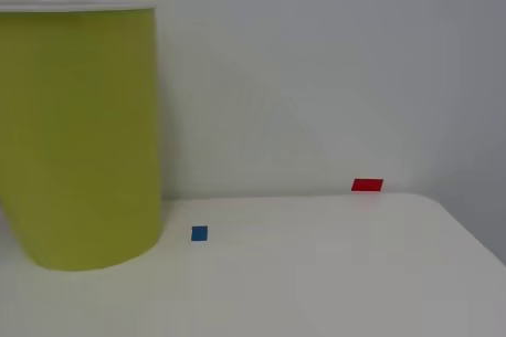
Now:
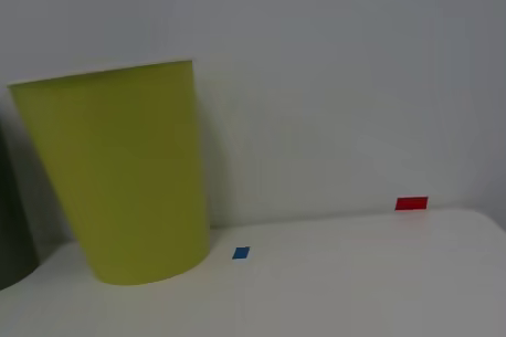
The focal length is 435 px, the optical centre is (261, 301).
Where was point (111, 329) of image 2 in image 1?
[66, 330]
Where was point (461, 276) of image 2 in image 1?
[429, 272]
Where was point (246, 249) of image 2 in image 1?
[204, 228]
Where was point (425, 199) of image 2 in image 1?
[381, 181]
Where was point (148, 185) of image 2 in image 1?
[104, 157]
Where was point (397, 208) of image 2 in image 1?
[353, 189]
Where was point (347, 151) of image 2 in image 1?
[310, 127]
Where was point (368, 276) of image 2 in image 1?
[340, 268]
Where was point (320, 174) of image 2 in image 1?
[280, 148]
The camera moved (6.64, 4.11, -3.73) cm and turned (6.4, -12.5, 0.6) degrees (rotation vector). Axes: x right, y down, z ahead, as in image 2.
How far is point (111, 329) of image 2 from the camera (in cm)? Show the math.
Same point in image 1: (66, 330)
Lens distortion: small
With the camera's turn undone = (66, 330) rotated by (-6.4, 12.5, -0.6) degrees = (170, 377)
Parallax in x = 170 - 111 = 59 px
Pixels from centre = 170 - 261 = -91 px
Depth = (focal length * move right - pixels from centre * move ahead) / parallax = (435 * 6.64 - (-91) * (-3.73)) / 59 = (2888.4 - 339.43) / 59 = 2548.97 / 59 = 43.2 cm
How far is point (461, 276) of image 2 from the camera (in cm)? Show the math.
Same point in image 1: (429, 272)
Lens distortion: small
With the camera's turn undone = (429, 272) rotated by (-6.4, 12.5, -0.6) degrees = (550, 318)
Parallax in x = 550 - 461 = 89 px
Pixels from centre = 550 - 261 = 289 px
Depth = (focal length * move right - pixels from centre * move ahead) / parallax = (435 * 6.64 - 289 * (-3.73)) / 89 = (2888.4 - (-1077.97)) / 89 = 3966.37 / 89 = 44.6 cm
